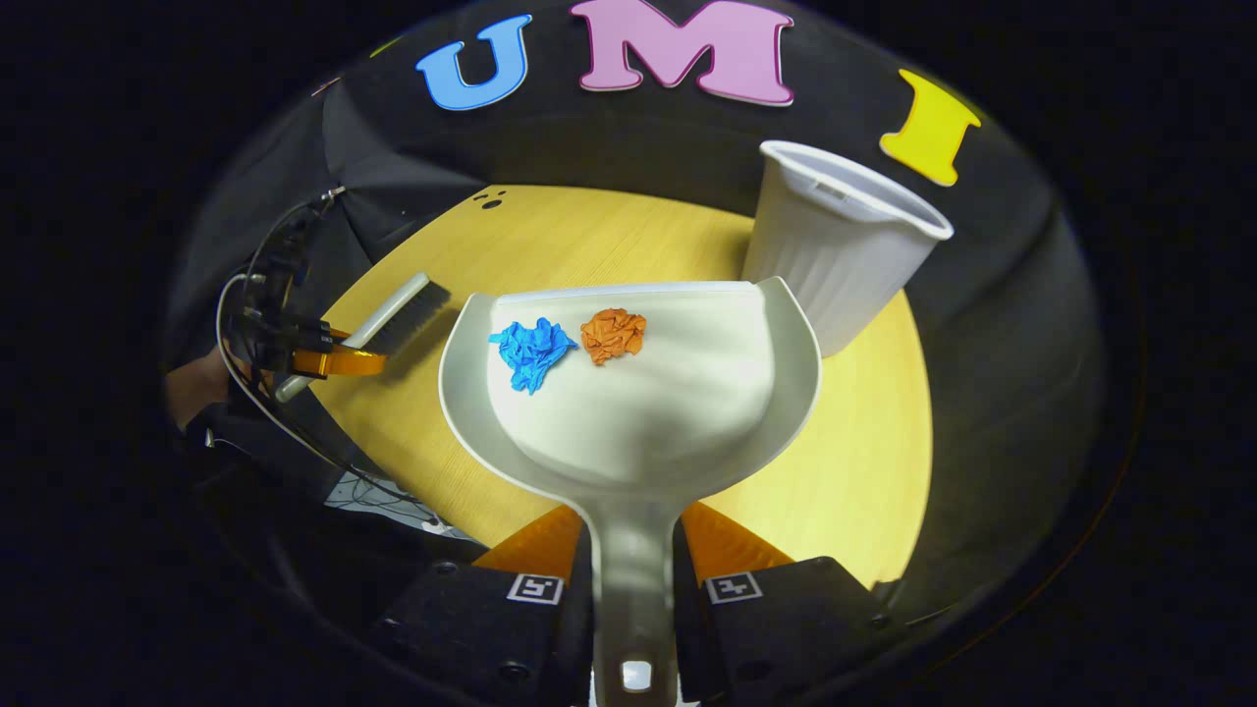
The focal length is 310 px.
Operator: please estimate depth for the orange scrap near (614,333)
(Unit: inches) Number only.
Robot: 7.2
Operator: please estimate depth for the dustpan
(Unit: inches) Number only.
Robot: 6.7
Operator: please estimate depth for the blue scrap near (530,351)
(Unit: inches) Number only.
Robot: 7.2
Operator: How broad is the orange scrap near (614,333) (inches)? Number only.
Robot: 1.6
